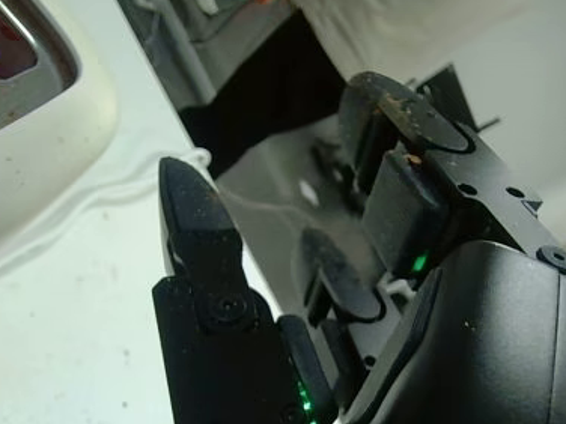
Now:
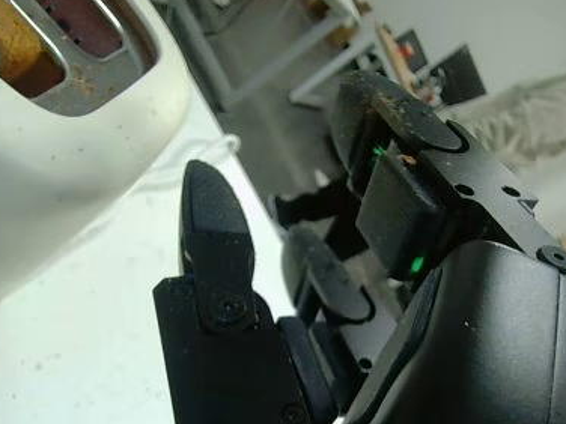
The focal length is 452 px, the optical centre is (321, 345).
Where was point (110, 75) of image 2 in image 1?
[13, 98]
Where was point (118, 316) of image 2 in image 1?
[61, 340]
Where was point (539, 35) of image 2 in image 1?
[522, 57]
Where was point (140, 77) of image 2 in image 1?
[53, 98]
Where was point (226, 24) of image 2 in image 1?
[213, 33]
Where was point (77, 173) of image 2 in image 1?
out of view
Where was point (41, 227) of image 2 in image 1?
out of view
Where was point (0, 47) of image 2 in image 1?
out of view
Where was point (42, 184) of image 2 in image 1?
out of view
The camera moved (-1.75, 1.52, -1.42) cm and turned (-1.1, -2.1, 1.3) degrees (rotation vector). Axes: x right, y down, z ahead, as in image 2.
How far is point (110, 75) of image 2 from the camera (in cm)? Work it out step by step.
In image 1: (13, 98)
Lens distortion: small
Without the rotation = (13, 98) rotated by (1.1, 2.1, -1.3) degrees = (28, 100)
Parallax in x = 28 - 110 = -82 px
Pixels from centre = 28 - 321 = -293 px
Depth = (focal length * move right - pixels from centre * move ahead) / parallax = (452 * (-1.75) - (-293) * (-1.42)) / (-82) = (-791 - 416.06) / (-82) = -1207.06 / (-82) = 14.7 cm
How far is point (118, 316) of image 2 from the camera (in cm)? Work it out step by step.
In image 1: (61, 340)
Lens distortion: small
Without the rotation = (61, 340) rotated by (1.1, 2.1, -1.3) degrees = (82, 337)
Parallax in x = 82 - 118 = -36 px
Pixels from centre = 82 - 321 = -239 px
Depth = (focal length * move right - pixels from centre * move ahead) / parallax = (452 * (-1.75) - (-239) * (-1.42)) / (-36) = (-791 - 339.38) / (-36) = -1130.38 / (-36) = 31.4 cm
